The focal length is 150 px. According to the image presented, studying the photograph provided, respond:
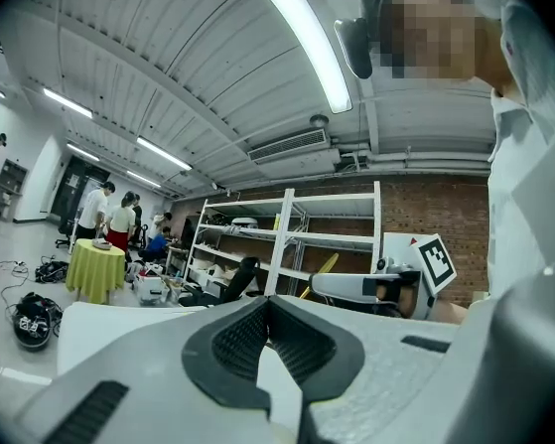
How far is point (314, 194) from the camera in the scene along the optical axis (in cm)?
247.3

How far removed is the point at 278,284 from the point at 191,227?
282.9 cm

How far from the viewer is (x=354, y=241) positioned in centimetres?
139.1

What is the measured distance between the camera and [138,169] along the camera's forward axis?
3548mm

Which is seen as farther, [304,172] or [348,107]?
[304,172]

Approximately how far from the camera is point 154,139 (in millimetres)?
2440

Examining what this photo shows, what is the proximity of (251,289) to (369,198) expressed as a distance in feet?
5.759

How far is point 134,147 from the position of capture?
2.663 metres

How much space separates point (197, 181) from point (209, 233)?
2062 millimetres

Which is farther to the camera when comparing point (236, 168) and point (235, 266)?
point (236, 168)

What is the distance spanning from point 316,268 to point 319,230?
554mm

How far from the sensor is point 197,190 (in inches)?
192.39

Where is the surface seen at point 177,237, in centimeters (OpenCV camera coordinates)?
(-353.3, 57.0, 464.4)

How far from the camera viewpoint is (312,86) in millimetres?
1330

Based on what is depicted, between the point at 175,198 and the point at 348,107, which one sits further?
the point at 175,198

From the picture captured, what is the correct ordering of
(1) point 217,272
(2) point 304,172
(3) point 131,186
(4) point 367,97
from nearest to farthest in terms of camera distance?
(4) point 367,97, (1) point 217,272, (2) point 304,172, (3) point 131,186

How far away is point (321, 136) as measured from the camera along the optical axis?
1751mm

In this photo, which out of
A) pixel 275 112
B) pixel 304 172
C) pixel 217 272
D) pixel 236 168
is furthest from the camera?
pixel 236 168

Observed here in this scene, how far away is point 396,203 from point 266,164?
2.046m

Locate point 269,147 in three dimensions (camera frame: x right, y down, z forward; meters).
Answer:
(-0.109, -1.137, 2.153)

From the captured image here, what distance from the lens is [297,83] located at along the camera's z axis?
132.3 cm

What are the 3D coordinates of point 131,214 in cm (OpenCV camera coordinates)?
(-226.1, -12.6, 173.8)

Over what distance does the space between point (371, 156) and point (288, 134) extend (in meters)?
1.240
